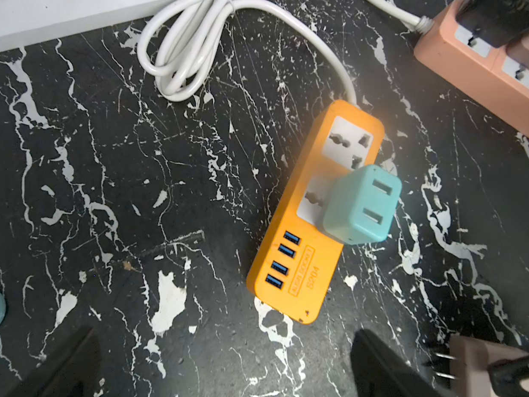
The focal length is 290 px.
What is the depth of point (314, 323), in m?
0.224
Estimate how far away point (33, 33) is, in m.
0.230
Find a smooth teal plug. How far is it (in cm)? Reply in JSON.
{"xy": [364, 195], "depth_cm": 16.6}
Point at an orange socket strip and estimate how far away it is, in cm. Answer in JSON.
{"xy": [298, 254], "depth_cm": 20.1}
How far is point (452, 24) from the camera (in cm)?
25.2
